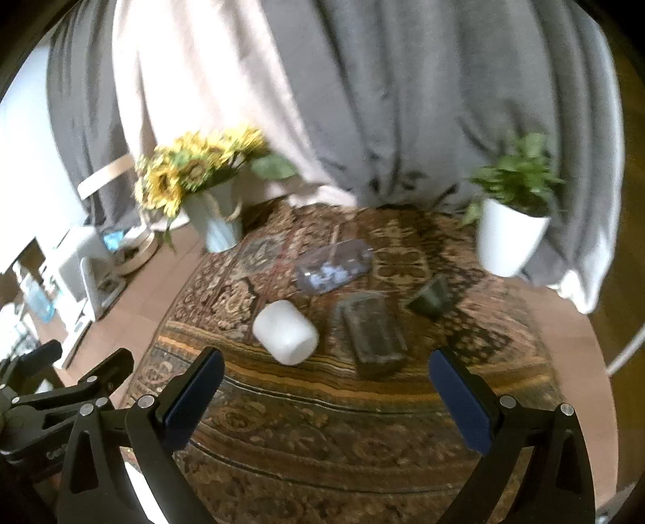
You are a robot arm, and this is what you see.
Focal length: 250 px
Between the cup @ 430,299 and the point @ 372,334, how far is it (m)? Leave out the unit.
Answer:
0.104
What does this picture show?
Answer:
Dark robot grippers reach toward a table covered with a patterned rug, where a few small objects lie between two potted plants.
If I'm looking through this camera, how far away is the patterned cloth @ 322,423 (m)? Leave out the unit.
Answer:
0.254
Which sits further from the lens, pixel 292,112 or the white plant pot @ 505,241?
Answer:
pixel 292,112
Which object, the point @ 372,334 or pixel 140,271, has more distance to the camera?
Answer:
pixel 140,271
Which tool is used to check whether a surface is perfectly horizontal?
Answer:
A spirit level
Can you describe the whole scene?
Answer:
A wooden table with a patterned rug on it holds a white rounded object, a clear container and a couple of dark items. Yellow flowers stand in a pale pot on the left and a leafy green plant in a white pot on the right, with grey and pale curtains behind. Black robot grippers reach in from the bottom of the view.
